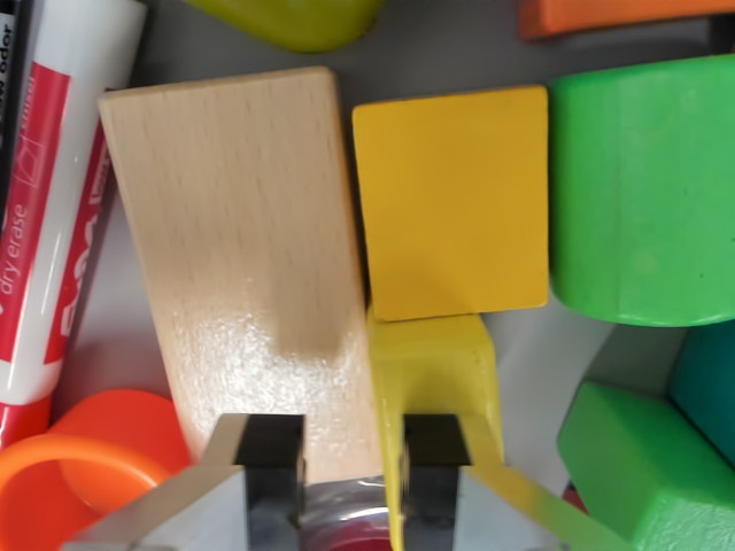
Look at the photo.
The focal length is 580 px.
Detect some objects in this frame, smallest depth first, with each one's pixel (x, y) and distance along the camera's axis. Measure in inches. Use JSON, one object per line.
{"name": "green wooden block", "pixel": [643, 156], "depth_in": 3.9}
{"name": "yellow-green plastic object", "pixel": [445, 365], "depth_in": 4.1}
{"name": "yellow wooden block", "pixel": [454, 188], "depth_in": 4.1}
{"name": "yellow wooden block", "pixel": [436, 365], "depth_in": 4.1}
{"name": "dry erase marker", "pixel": [85, 49], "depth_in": 4.4}
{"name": "natural wooden block", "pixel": [236, 192], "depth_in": 4.5}
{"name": "green wooden block", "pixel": [637, 466], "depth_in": 4.7}
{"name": "orange plastic cup", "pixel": [115, 447], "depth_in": 4.7}
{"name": "dry erase marker", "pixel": [6, 84], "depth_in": 4.9}
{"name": "teal block", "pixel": [703, 379], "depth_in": 5.4}
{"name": "clear plastic object", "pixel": [351, 514], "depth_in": 5.9}

